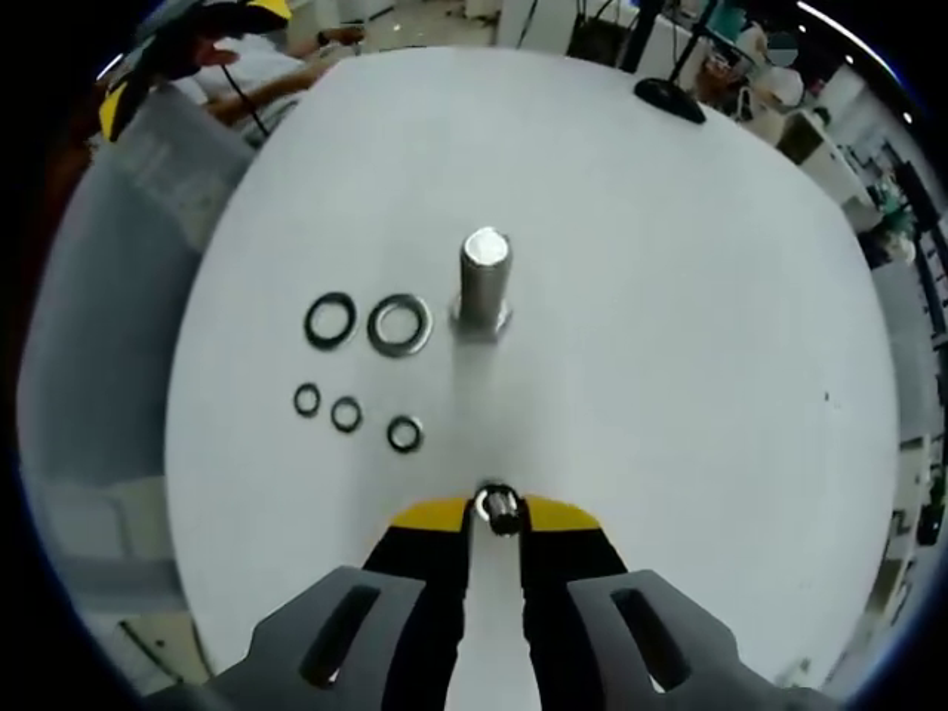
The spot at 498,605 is 0.0 cm above the table.
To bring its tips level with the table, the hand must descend 1.9 cm.
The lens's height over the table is 15.5 cm.
